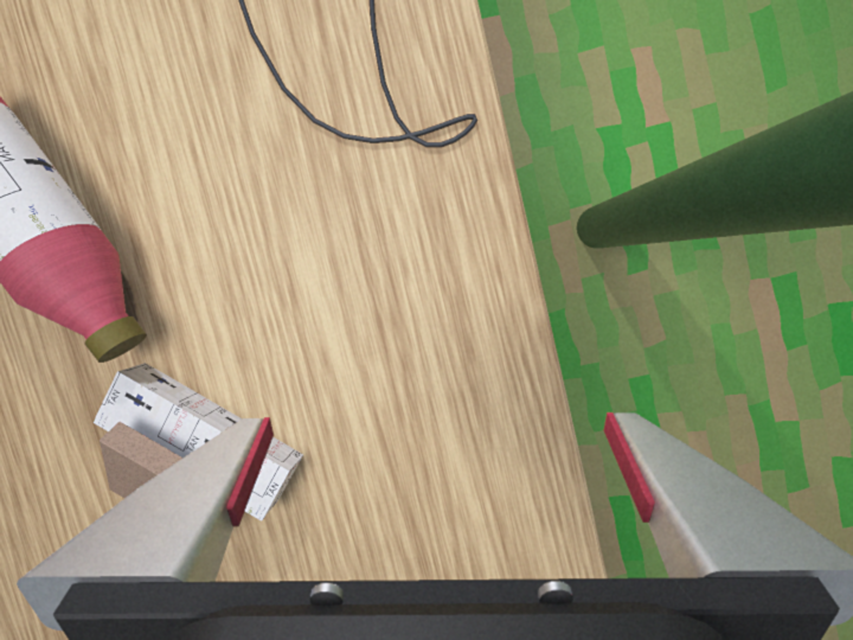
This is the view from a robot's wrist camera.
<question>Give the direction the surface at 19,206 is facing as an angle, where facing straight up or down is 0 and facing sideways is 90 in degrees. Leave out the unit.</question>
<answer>37</answer>
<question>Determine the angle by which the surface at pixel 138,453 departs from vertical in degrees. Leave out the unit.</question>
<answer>37</answer>
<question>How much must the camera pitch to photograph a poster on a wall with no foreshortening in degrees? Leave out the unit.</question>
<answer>82</answer>
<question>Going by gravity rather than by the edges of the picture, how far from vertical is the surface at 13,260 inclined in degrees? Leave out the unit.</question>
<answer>90</answer>
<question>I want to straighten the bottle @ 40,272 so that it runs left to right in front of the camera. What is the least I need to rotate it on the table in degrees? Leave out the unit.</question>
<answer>54</answer>
